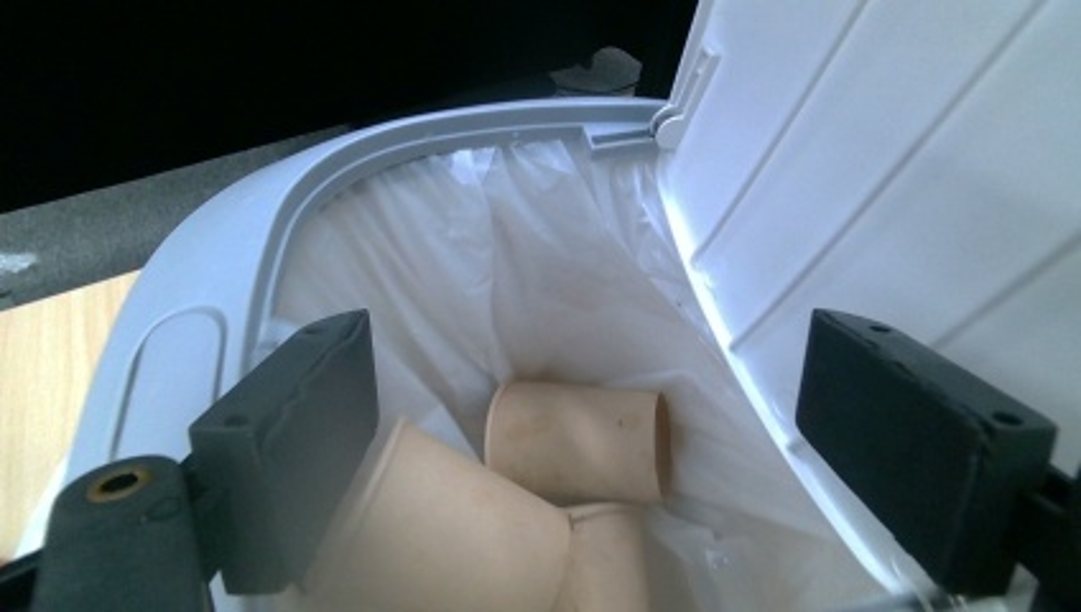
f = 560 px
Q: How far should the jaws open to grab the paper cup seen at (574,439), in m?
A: 0.056m
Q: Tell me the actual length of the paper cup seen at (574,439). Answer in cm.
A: 8.9cm
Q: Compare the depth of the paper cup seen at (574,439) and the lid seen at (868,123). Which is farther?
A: the paper cup
